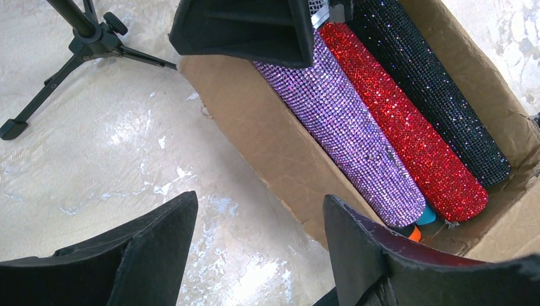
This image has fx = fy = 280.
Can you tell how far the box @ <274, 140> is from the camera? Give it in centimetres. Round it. Somewhere near 19 cm.
